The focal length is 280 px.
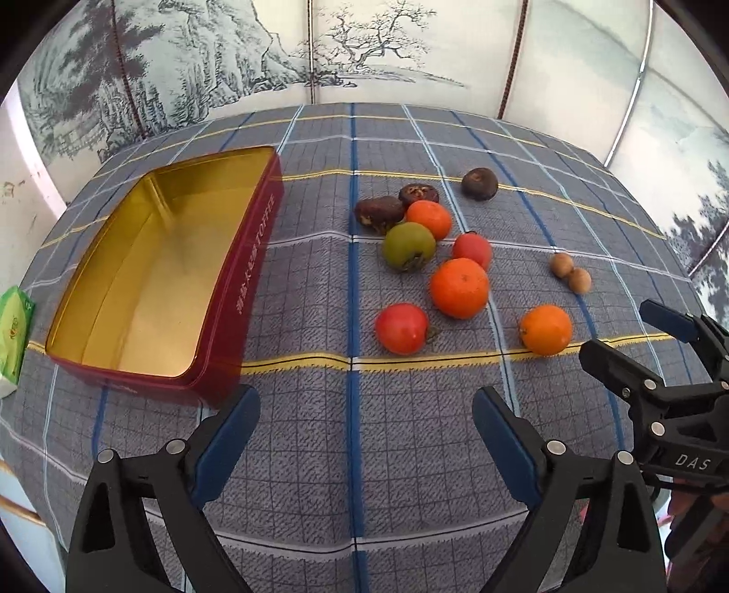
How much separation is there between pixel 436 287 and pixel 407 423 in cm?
8.6

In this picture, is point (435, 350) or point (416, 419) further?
point (435, 350)

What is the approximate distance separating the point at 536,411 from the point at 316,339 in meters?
0.15

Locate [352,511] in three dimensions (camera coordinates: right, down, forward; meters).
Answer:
(-0.007, 0.109, 0.122)

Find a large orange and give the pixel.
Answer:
(459,288)

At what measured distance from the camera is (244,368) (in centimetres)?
16.5

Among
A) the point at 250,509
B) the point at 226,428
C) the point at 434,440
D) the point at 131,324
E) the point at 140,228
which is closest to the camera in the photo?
the point at 226,428

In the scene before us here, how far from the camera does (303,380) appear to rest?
154mm

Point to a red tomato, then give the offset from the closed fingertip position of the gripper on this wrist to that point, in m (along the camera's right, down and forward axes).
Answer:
(401,329), offset (0.021, -0.023, 0.026)

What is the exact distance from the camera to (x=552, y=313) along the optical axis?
159mm

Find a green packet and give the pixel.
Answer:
(14, 329)

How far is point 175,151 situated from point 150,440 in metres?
0.48

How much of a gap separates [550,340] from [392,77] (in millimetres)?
669

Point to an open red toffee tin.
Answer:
(246, 292)

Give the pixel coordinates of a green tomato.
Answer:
(409,247)

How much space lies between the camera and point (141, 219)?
23.2 centimetres

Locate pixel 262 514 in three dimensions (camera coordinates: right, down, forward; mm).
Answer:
(-54, 107, 109)

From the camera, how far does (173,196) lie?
0.26 m

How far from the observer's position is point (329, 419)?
0.14 m

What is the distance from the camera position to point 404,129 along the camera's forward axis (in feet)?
1.24

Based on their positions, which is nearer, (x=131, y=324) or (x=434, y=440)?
(x=434, y=440)

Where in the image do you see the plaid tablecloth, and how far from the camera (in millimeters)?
[319,456], 127 millimeters

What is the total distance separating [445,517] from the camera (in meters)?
0.12
